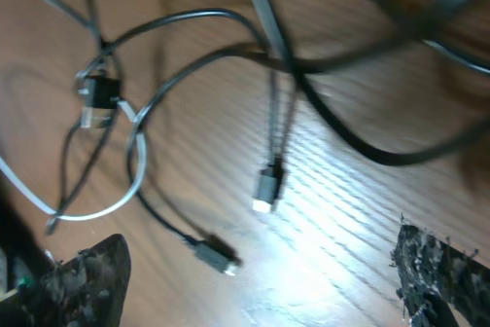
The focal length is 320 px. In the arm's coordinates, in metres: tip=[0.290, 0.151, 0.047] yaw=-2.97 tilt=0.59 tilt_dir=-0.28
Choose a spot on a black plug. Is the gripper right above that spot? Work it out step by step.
Black plug: pixel (270, 177)
Going straight down, the gripper lands at: (322, 205)
Offset right in the image: about -0.026 m
Offset up in the image: about 0.011 m
Image right, in the arm's axes = (cos(yaw), sin(yaw)) = (cos(-2.97), sin(-2.97)) = (-0.985, -0.171)
Image up, in the arm's axes = (-sin(yaw), cos(yaw)) = (0.171, -0.985)
Move = offset right * image right + offset up * image up = -0.026 * (-0.985, -0.171) + 0.011 * (0.171, -0.985) = (0.027, -0.006) m
New position = tip + move = (0.290, 0.151) + (0.027, -0.006) = (0.317, 0.145) m
Distance to move = sqrt(0.027^2 + (-0.006)^2) = 0.028 m
Lined up (within 0.02 m)? 0.028 >= 0.02, so no
